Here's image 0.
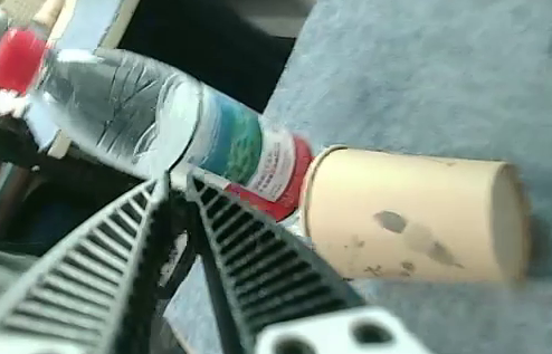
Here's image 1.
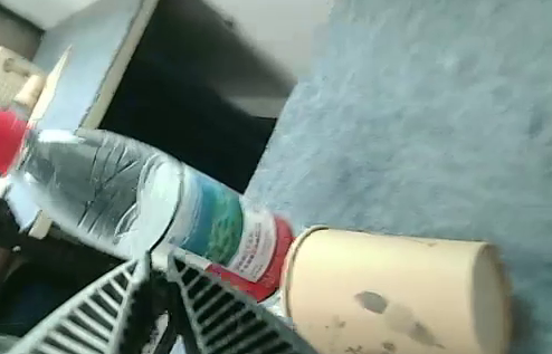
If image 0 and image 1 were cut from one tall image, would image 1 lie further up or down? up
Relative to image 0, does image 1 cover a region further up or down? up
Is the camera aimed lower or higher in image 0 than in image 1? lower
